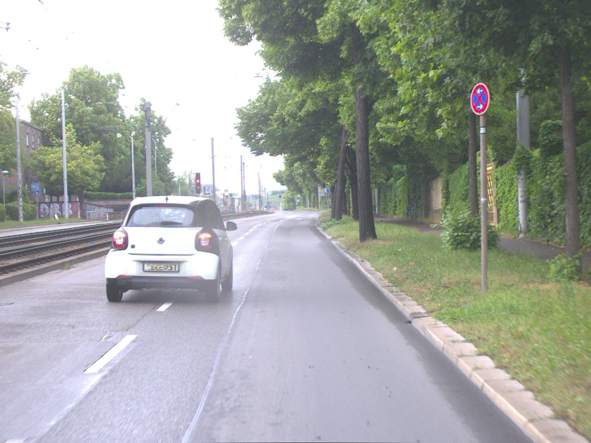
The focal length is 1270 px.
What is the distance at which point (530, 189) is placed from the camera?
3925cm

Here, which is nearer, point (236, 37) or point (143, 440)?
point (143, 440)

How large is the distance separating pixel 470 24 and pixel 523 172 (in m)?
20.2

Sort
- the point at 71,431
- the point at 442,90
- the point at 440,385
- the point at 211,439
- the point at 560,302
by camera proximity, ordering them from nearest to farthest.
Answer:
the point at 211,439 < the point at 71,431 < the point at 440,385 < the point at 560,302 < the point at 442,90

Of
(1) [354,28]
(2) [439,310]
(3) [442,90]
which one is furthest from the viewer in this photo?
(1) [354,28]

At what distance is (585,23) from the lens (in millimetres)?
18078

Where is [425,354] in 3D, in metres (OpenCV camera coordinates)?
(1.28, 1.30, 12.47)

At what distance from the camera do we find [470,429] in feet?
27.6

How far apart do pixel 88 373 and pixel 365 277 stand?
12884 mm

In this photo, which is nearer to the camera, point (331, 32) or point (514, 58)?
point (514, 58)

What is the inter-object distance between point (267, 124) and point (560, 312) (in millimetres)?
52617

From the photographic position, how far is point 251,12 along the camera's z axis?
34.2 m

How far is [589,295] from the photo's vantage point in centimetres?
1526

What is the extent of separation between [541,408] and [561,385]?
532mm

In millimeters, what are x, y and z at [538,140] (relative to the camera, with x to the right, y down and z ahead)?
(7161, -2387, 37280)

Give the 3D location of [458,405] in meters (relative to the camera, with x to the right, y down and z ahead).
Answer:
(1.21, 1.36, 9.38)

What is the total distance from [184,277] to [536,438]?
9.70m

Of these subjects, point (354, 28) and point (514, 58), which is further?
point (354, 28)

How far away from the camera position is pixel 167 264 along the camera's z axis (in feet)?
56.3

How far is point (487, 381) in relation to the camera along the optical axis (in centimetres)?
1012

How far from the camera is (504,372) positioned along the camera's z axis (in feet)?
34.3

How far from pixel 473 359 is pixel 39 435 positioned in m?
4.45

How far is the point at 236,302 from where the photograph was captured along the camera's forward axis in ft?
60.8
